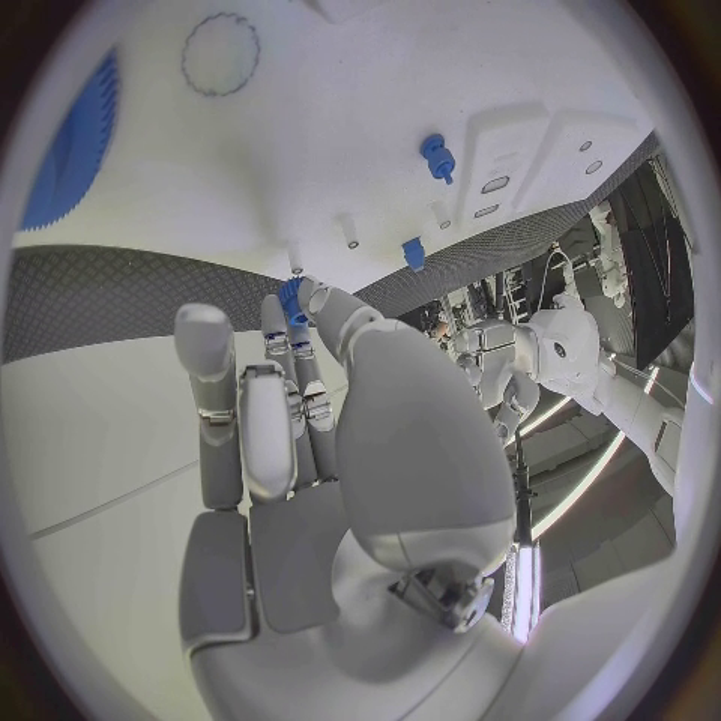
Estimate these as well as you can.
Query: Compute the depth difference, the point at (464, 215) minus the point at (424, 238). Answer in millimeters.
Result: about -31 mm
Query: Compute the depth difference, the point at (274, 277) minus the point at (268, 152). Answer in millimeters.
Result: about 102 mm
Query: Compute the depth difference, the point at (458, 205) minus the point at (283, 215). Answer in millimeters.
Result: about 36 mm
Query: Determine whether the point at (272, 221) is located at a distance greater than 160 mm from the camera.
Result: nope
